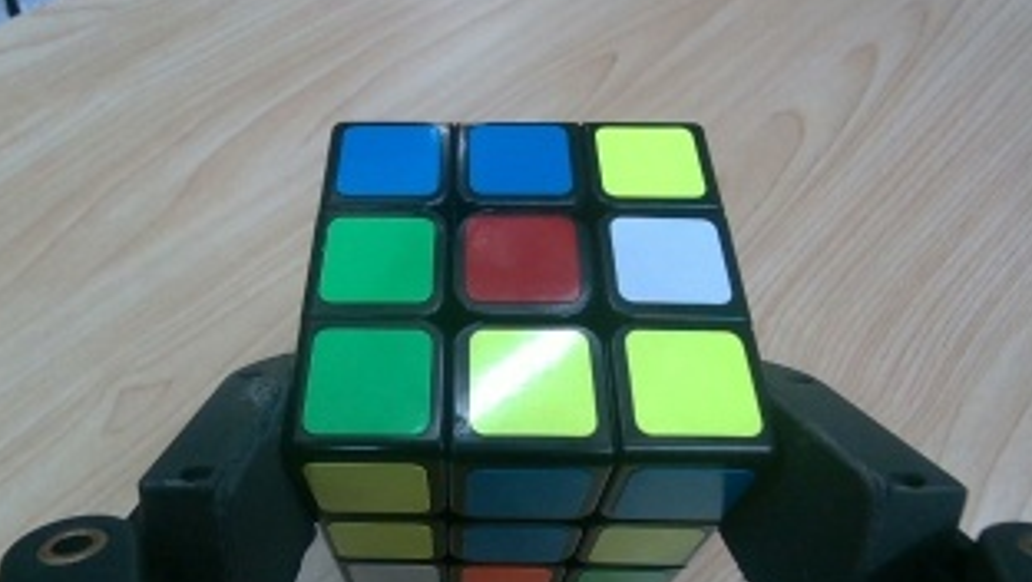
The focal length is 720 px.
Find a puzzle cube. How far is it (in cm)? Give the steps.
Pixel: (527, 338)
Edge pixels: (299, 358), (755, 358)
Span in the image = 755 − 299 = 456 px
Physical span ≈ 5.6 cm
Depth = focal length × physical span ÷ span in the image = 720 × 5.6 ÷ 456 = 8.8 cm
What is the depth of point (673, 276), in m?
0.09
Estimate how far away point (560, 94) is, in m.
0.25
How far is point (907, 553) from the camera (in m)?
0.07
